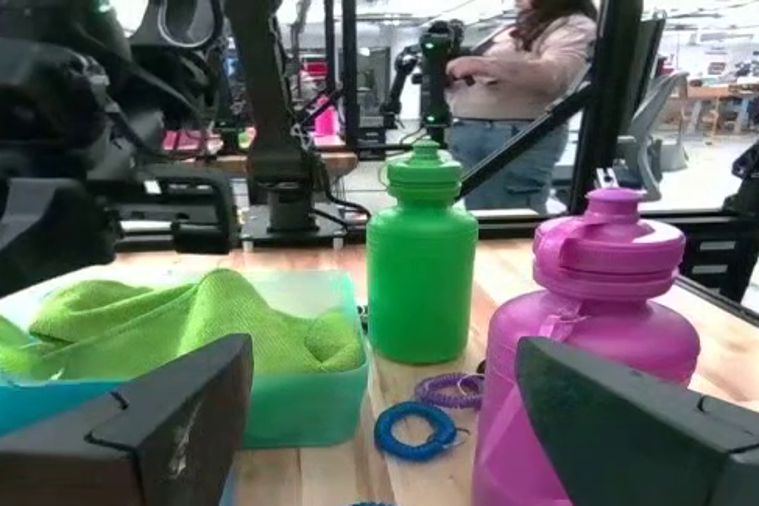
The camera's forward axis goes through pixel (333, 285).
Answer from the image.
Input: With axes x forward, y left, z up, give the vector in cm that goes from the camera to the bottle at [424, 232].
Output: (38.1, -6.9, 4.1)
